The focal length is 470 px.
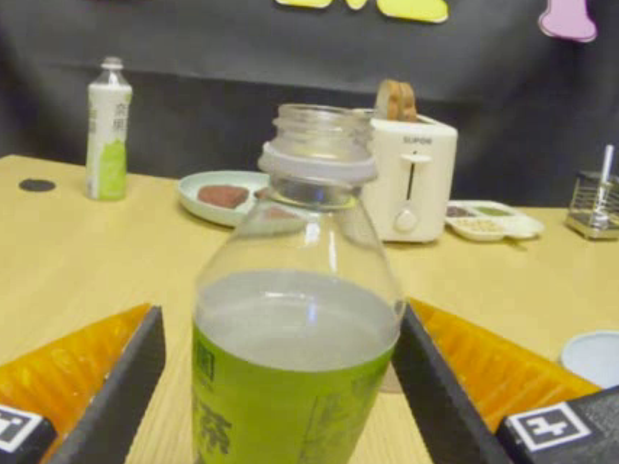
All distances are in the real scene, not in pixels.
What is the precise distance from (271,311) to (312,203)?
0.116 feet

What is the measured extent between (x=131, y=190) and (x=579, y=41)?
0.963 m

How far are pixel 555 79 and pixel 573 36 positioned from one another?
12.3 cm

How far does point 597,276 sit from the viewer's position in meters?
0.492

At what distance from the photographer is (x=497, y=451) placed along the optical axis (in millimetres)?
82

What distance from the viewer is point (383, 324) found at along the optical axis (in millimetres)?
127

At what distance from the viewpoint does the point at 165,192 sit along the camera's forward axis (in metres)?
0.707

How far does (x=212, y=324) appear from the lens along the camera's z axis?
0.124 meters

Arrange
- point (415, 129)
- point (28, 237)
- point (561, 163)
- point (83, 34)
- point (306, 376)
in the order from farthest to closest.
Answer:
point (561, 163) → point (83, 34) → point (415, 129) → point (28, 237) → point (306, 376)

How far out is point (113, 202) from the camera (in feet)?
2.013

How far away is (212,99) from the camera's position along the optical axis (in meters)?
0.785

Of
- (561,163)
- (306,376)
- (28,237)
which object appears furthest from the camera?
(561,163)

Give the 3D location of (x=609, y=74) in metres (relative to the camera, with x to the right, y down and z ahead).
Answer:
(0.697, -0.359, 0.847)

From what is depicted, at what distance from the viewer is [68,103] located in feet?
2.451

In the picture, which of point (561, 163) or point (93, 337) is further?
point (561, 163)

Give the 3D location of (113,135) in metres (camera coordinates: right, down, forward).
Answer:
(-0.263, -0.139, 0.577)

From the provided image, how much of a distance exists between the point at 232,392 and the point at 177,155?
751mm

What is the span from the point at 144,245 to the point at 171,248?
0.097 feet

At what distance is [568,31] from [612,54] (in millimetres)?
143

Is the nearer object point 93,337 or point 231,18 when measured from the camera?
point 93,337

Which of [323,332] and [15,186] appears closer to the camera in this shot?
[323,332]

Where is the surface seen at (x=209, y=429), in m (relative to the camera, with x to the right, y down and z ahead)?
(-0.030, 0.076, 0.137)

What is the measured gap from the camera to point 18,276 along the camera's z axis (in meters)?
0.337
